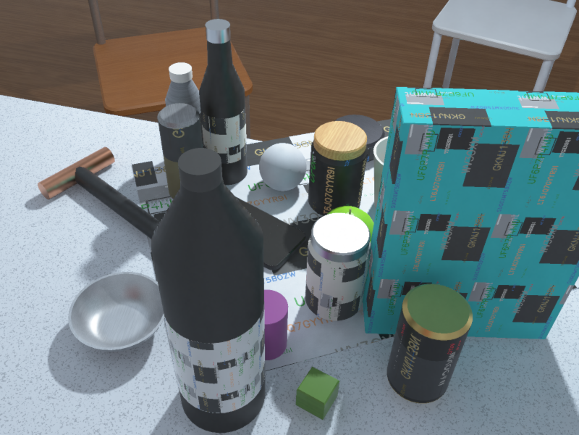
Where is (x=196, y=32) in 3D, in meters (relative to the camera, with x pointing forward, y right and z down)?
(2.060, -0.312, -0.619)

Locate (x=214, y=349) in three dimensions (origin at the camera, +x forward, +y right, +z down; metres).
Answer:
(0.512, -0.062, 0.110)

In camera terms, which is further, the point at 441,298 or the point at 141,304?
the point at 141,304

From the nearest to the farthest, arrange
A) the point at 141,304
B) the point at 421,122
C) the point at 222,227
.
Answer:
the point at 222,227, the point at 421,122, the point at 141,304

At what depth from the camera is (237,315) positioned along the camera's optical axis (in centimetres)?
49.0

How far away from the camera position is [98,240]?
2.627 ft

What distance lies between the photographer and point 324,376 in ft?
2.05

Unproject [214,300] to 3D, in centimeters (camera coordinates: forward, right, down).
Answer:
(46.7, -5.7, 6.3)

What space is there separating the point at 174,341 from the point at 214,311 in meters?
0.07

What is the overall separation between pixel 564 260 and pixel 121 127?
0.68 meters

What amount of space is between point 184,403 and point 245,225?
0.24 metres

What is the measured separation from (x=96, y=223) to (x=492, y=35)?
5.589 ft

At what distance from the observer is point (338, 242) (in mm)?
644

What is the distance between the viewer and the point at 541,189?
54.5 cm

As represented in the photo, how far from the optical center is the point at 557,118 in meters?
0.51

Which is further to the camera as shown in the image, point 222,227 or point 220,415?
point 220,415

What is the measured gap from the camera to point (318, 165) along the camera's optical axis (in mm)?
783

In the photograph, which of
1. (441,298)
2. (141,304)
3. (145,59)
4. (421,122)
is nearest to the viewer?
(421,122)

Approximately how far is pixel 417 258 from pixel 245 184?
0.34 metres

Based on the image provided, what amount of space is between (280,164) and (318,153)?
70 mm

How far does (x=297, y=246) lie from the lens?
2.588ft

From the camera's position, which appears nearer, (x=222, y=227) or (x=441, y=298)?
(x=222, y=227)

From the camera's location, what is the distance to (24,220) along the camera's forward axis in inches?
32.42
